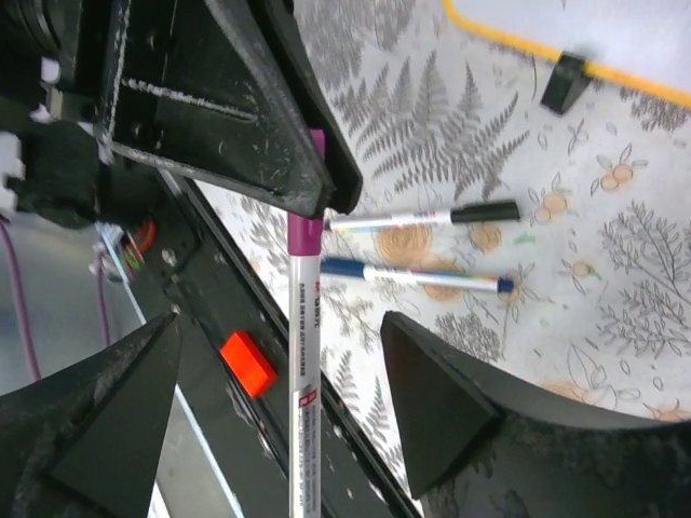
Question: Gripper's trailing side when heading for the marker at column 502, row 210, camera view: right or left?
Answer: left

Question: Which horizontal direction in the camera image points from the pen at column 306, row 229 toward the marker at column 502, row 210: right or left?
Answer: right

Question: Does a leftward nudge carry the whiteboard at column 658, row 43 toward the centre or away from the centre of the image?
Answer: toward the centre

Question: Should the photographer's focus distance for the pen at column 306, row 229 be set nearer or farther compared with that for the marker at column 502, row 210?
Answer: nearer

